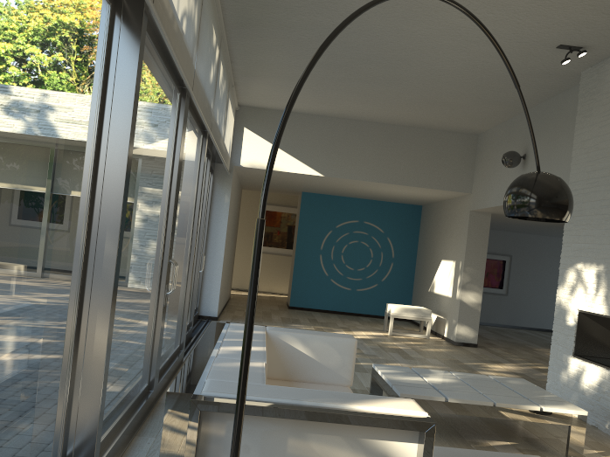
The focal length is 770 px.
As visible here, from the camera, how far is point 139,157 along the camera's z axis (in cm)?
381

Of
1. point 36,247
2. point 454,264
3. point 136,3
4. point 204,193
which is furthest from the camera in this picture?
point 454,264

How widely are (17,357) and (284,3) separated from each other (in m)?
4.36

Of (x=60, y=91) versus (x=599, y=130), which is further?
(x=599, y=130)

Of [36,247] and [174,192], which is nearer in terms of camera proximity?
[36,247]

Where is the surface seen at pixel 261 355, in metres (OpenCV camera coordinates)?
(-0.19, 0.56, 3.42)

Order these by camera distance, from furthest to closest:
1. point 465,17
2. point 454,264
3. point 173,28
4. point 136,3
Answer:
point 454,264 > point 465,17 > point 173,28 > point 136,3

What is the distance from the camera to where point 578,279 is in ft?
21.8

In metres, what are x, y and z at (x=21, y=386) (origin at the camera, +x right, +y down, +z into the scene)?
(-0.93, 0.52, 2.54)

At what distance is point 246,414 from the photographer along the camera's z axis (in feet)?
7.83

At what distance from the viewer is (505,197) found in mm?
3207

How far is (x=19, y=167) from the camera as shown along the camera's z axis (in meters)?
2.29

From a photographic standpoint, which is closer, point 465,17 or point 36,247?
point 36,247

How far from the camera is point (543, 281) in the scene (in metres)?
15.8

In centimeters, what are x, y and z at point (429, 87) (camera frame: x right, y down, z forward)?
(137, -154, 853)

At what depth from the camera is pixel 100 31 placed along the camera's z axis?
3126 millimetres

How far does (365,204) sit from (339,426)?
1211 centimetres

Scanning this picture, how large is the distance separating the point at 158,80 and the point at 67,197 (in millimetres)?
1443

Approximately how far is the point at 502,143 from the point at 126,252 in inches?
282

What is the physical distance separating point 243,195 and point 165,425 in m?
15.8

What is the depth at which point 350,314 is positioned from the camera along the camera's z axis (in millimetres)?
14434

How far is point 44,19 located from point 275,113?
8682mm

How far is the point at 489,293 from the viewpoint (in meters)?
15.7
